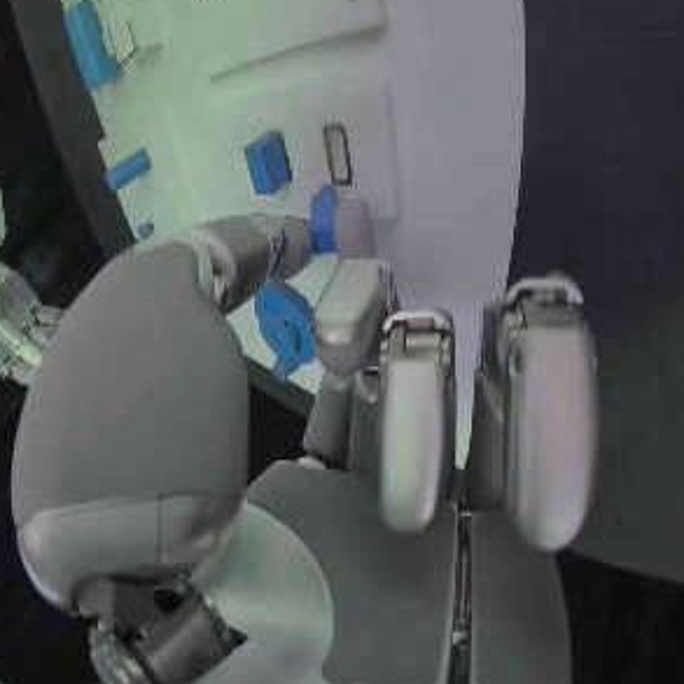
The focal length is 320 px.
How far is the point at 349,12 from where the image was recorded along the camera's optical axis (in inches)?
3.60

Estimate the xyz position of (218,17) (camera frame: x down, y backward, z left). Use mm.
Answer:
(-128, -112, 58)

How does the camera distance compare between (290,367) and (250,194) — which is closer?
(250,194)

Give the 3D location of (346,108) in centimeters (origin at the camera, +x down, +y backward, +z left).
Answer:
(-7.9, -11.8, -0.4)

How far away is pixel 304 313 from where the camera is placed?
0.697 ft

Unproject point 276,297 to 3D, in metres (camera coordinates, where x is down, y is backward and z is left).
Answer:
(-0.025, -0.215, 0.046)

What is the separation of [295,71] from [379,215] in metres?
0.07

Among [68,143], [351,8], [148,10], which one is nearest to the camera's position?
[351,8]

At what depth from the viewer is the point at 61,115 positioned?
30.9 centimetres

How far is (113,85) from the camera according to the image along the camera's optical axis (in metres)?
0.19

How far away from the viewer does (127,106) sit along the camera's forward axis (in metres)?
0.20

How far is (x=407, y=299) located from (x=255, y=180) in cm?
9.5

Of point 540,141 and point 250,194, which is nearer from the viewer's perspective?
point 540,141

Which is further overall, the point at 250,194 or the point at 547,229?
the point at 250,194

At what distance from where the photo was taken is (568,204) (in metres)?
0.10

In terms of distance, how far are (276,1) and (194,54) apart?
74 mm

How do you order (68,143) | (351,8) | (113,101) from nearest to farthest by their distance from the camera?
(351,8) < (113,101) < (68,143)

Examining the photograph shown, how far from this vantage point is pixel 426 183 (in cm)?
12.8

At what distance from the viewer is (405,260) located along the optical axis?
158 mm

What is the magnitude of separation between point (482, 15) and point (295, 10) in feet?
0.24

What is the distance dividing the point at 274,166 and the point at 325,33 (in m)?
0.06

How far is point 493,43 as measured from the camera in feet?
0.27

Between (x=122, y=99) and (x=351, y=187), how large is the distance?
0.23 meters
